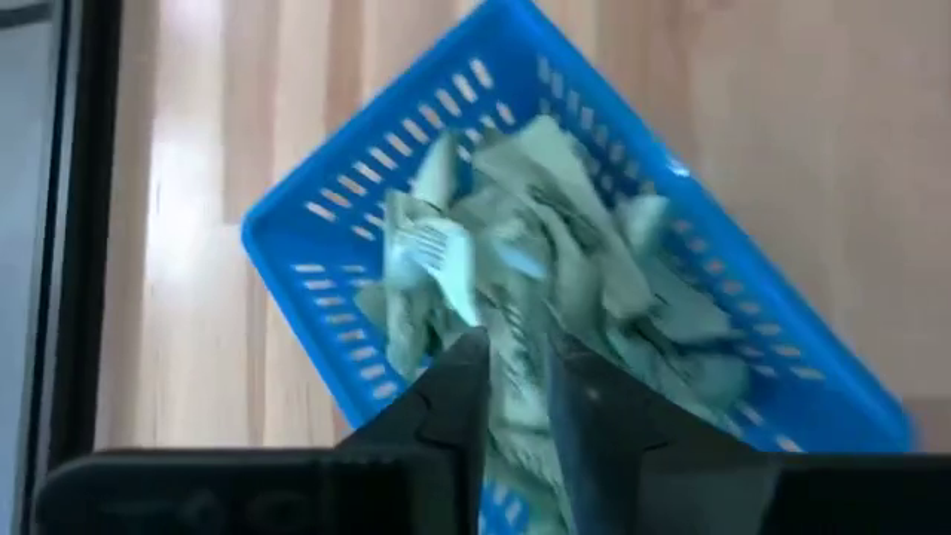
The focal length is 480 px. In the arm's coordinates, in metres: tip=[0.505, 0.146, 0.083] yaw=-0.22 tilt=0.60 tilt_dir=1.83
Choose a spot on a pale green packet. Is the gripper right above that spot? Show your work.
Pale green packet: pixel (517, 431)
Spot straight below the gripper: (536, 356)
Gap right in the picture: about -0.007 m
Gap up in the picture: about -0.020 m
Picture right, in the arm's axes = (cos(yaw), sin(yaw)) = (cos(-0.22), sin(-0.22)) = (0.976, -0.218)
Picture up, in the arm's axes = (-sin(yaw), cos(yaw)) = (0.218, 0.976)
Move = gap right * picture right + gap up * picture up = -0.007 * (0.976, -0.218) + (-0.020) * (0.218, 0.976) = (-0.011, -0.018) m
Target = tip + move = (0.505, 0.146) + (-0.011, -0.018) = (0.494, 0.128) m
Distance to move = sqrt((-0.011)^2 + (-0.018)^2) = 0.021 m
Lined up (within 0.02 m)? 0.021 >= 0.02, so no
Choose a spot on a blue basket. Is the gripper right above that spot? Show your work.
Blue basket: pixel (297, 223)
Spot straight below the gripper: (536, 356)
Gap right in the picture: about -0.077 m
Gap up in the picture: about 0.043 m
Picture right, in the arm's axes = (cos(yaw), sin(yaw)) = (cos(-0.22), sin(-0.22)) = (0.976, -0.218)
Picture up, in the arm's axes = (-sin(yaw), cos(yaw)) = (0.218, 0.976)
Move = gap right * picture right + gap up * picture up = -0.077 * (0.976, -0.218) + 0.043 * (0.218, 0.976) = (-0.066, 0.059) m
Target = tip + move = (0.505, 0.146) + (-0.066, 0.059) = (0.439, 0.205) m
Distance to move = sqrt((-0.066)^2 + 0.059^2) = 0.089 m
Lined up (within 0.02 m)? 0.089 >= 0.02, so no
